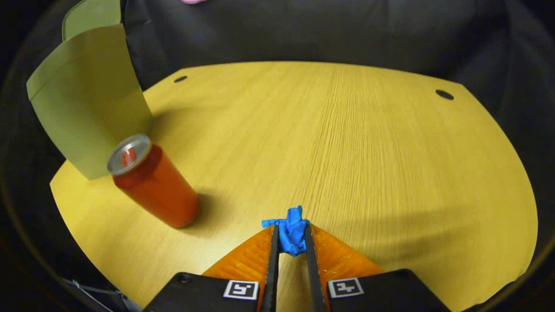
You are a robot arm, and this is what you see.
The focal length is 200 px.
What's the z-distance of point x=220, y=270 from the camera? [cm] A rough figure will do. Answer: ~8 cm
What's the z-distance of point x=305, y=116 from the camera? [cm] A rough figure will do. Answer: ~34 cm
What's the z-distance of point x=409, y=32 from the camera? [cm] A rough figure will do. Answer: ~40 cm
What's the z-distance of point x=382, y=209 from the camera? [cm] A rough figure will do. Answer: ~19 cm
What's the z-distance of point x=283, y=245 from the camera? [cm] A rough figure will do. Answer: ~13 cm
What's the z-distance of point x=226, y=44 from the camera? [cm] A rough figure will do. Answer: ~63 cm
